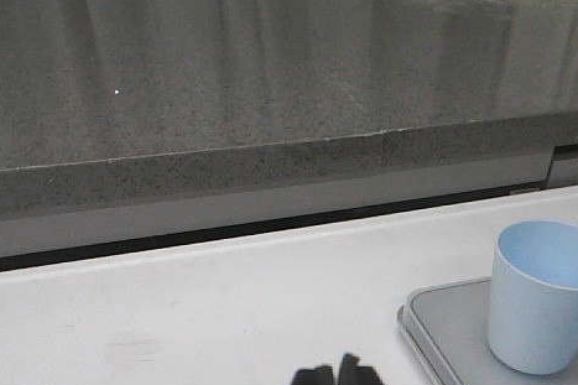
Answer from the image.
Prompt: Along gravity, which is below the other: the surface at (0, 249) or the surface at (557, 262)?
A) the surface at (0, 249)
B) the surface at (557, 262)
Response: A)

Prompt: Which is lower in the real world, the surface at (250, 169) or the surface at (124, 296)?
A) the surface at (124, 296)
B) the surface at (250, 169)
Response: A)

